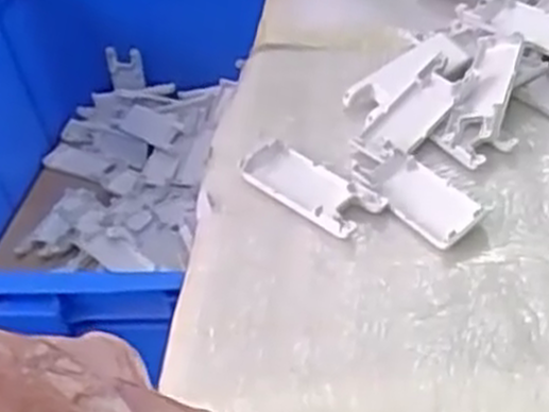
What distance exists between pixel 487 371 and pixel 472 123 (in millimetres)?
205

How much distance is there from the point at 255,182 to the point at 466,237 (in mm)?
153

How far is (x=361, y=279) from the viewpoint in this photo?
20.25 inches

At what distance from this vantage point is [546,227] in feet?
1.707

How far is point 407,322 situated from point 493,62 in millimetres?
237

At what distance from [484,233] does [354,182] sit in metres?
0.096

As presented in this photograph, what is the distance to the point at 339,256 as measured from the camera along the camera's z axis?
0.533 m

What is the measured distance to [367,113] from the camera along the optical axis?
2.092ft

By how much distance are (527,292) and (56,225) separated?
1.038 ft

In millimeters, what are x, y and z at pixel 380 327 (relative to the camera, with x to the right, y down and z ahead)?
(61, 69, 483)

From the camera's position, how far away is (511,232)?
1.722ft

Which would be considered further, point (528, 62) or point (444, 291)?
point (528, 62)

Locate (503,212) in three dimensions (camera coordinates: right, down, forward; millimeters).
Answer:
(149, 5, 534)

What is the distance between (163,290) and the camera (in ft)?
1.984

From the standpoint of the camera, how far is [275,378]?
469mm

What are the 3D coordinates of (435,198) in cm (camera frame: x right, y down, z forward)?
(10.5, -0.5, 54.3)

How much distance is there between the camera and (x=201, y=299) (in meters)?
0.529

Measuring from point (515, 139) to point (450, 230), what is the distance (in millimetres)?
101

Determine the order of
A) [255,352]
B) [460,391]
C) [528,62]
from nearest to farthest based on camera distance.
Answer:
[460,391], [255,352], [528,62]

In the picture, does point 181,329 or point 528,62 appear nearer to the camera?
point 181,329

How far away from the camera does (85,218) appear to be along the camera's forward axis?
2.002 ft

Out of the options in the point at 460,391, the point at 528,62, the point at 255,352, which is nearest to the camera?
the point at 460,391

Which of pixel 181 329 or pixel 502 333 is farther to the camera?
pixel 181 329
